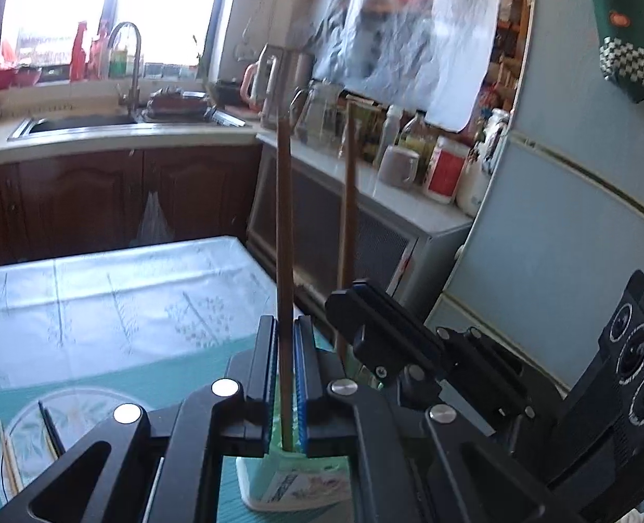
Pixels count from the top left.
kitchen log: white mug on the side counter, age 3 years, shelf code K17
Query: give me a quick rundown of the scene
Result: It's a kitchen seen past a black gripper, with a patterned cloth on the table and brown sticks standing upright near the jaws. Behind that there's a sink by a window over dark wood cabinets. A counter crowded with jars and bottles runs along the right, next to a pale fridge-like unit.
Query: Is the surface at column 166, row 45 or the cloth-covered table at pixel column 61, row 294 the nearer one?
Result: the cloth-covered table at pixel column 61, row 294
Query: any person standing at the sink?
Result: No, nobody there.
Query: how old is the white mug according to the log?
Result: 3 years.
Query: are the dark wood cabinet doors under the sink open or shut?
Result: Shut.
